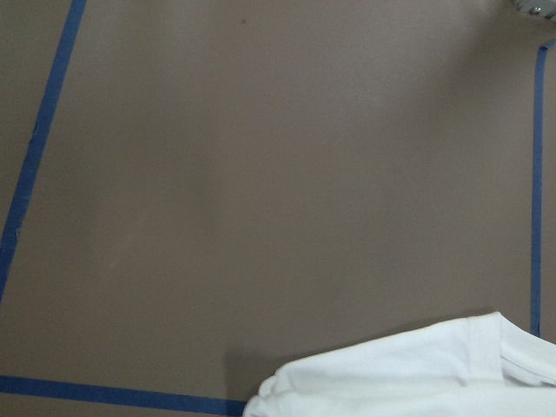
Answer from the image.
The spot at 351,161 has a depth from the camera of 32 cm.
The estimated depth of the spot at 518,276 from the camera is 33 cm.
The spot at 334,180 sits 31 cm from the camera.
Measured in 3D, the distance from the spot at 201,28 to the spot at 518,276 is 32 cm.
